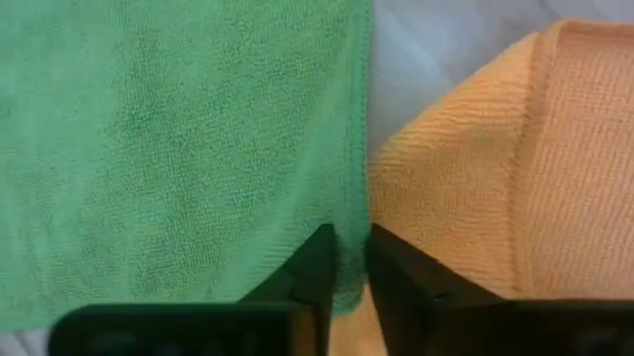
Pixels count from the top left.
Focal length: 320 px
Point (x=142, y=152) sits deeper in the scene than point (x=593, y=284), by forty-four millimetres.
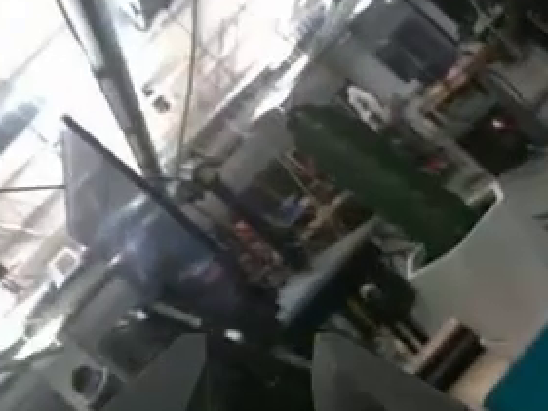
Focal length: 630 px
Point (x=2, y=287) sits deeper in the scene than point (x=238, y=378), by three thousand two hundred ninety-nine millimetres.
